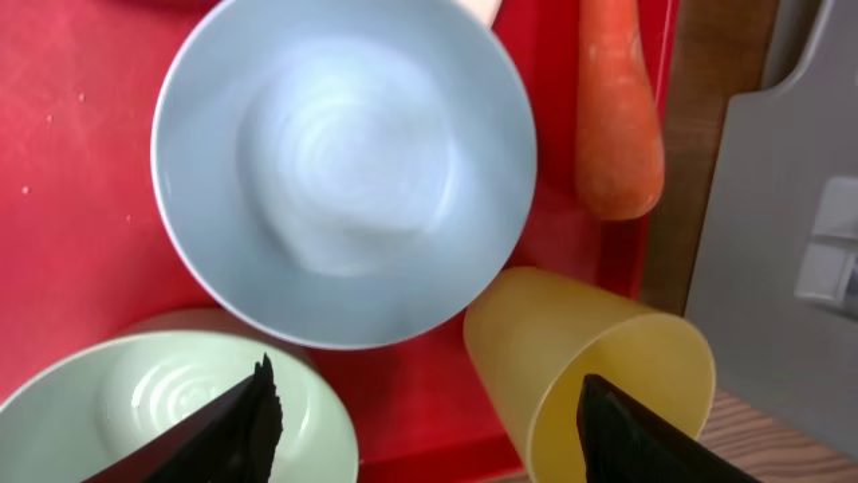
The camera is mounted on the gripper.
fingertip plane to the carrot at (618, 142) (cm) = 11.0
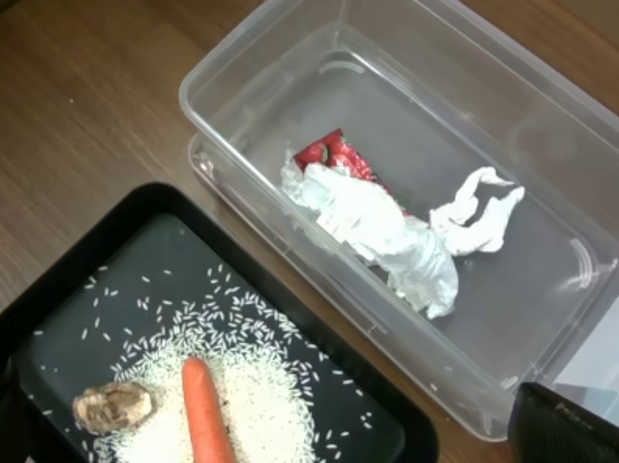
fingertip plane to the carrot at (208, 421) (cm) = 17.1
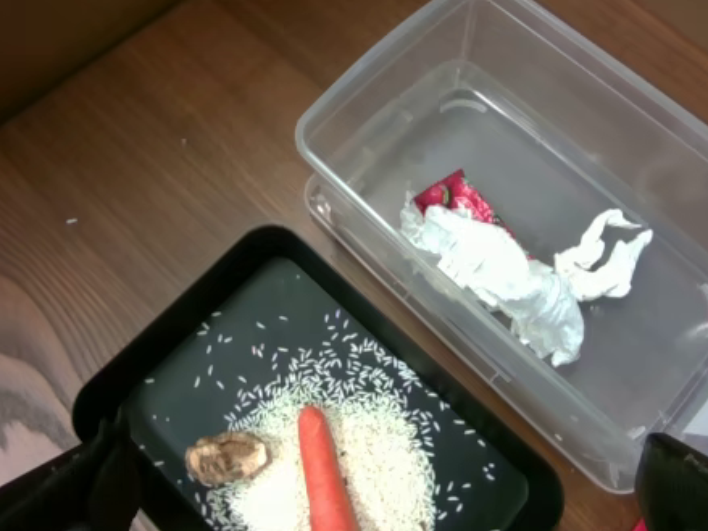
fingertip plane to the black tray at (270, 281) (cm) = 27.8
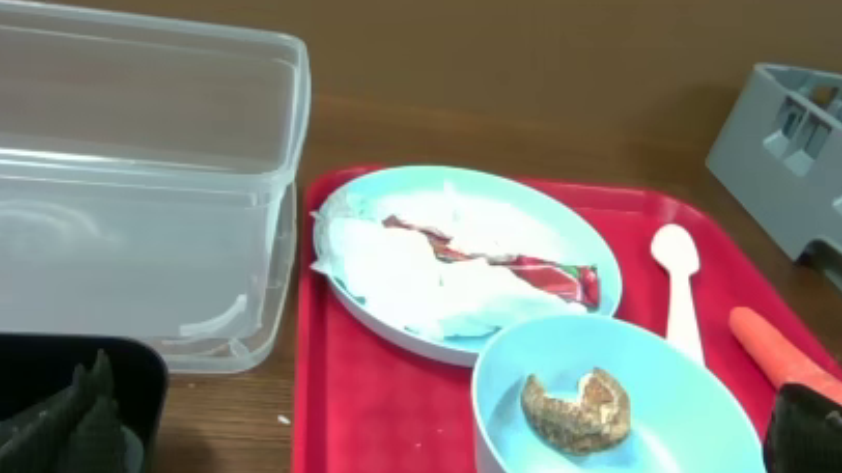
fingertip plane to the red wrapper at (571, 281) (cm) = 26.9
